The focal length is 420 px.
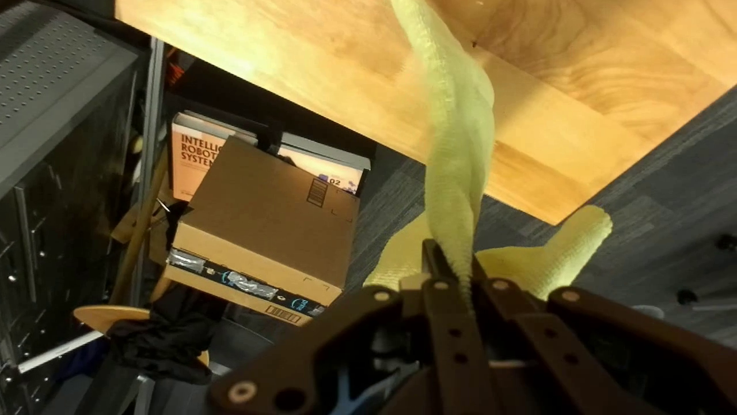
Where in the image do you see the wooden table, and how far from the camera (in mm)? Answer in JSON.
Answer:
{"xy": [277, 46], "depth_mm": 422}

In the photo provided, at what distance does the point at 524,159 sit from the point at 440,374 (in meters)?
0.44

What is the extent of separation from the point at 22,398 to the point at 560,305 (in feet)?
7.11

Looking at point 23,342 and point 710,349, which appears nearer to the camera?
point 710,349

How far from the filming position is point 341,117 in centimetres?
47.0

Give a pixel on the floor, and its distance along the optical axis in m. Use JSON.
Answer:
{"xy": [397, 190], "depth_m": 1.700}

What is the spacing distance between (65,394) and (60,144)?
186.8 centimetres

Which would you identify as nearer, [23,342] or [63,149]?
[63,149]

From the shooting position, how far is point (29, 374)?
5.236 feet

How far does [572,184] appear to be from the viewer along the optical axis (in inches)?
19.42

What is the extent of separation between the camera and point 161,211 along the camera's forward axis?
1533 millimetres

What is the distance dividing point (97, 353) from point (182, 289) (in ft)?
5.72

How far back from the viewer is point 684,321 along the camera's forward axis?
2141 mm

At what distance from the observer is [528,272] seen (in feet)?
0.53

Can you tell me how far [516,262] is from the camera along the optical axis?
16.9 centimetres

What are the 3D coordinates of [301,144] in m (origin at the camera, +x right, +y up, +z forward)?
(-0.158, 0.150, 0.965)

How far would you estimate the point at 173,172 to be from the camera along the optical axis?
1032 mm

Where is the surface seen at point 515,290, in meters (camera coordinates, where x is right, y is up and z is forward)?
(0.043, -0.024, 0.125)

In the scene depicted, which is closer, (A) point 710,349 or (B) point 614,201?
(A) point 710,349
